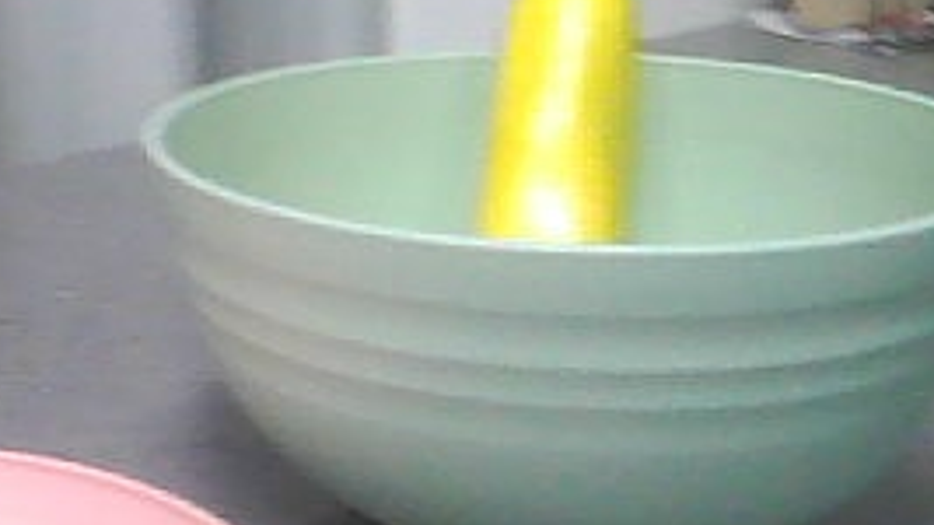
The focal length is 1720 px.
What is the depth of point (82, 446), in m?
0.47
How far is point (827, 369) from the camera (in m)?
0.33
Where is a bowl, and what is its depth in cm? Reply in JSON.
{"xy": [631, 411], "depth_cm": 32.2}
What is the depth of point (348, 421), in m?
0.35
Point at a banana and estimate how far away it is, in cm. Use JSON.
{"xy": [561, 131], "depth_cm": 45.5}
